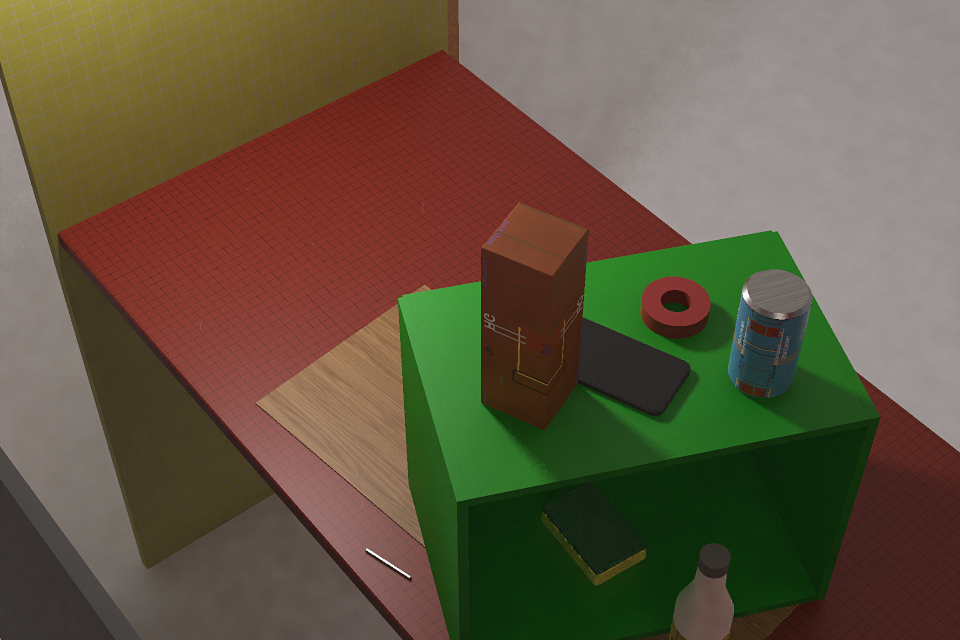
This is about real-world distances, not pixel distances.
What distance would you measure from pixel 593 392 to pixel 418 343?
188 millimetres

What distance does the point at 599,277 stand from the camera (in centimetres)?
159.6

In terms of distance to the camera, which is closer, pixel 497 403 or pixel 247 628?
pixel 497 403

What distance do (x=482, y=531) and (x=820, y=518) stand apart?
0.389 meters

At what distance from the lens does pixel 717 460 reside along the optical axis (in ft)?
5.982

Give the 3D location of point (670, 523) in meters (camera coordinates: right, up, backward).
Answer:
(0.225, -0.240, -1.760)

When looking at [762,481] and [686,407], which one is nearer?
[686,407]

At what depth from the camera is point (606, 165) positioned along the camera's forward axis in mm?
3492

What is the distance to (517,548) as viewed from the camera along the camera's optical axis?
1.735 m

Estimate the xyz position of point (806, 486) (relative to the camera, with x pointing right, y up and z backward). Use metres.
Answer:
(0.364, -0.186, -1.665)

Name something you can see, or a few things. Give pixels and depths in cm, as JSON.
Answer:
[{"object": "bottle", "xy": [705, 600], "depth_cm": 149.5}]

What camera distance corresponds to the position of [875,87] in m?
3.692

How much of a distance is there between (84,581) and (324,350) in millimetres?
542

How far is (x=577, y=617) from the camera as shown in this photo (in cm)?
167.2

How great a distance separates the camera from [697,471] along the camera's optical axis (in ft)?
5.945

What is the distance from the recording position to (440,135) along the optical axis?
2.264 meters

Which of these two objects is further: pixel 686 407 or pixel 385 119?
pixel 385 119

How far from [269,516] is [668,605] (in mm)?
1280
